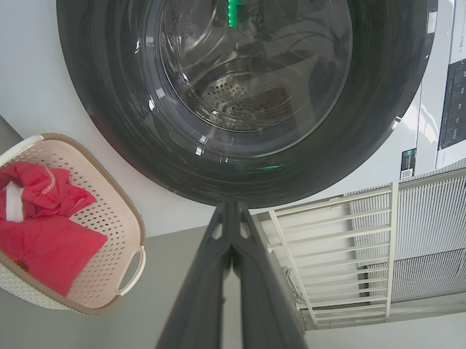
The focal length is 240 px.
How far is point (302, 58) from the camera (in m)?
0.364
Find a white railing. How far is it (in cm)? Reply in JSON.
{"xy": [337, 252], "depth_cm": 180.4}
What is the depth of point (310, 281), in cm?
205.6
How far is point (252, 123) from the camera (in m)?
0.439
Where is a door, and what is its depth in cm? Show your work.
Location: (386, 121)
Opposite edges: (82, 104), (408, 104)
Span in the image = 408 - 82 = 326 px
Actual span ≈ 48.0 cm
Distance = focal length · actual span / span in the image = 240 · 48.0 / 326 = 35.3 cm
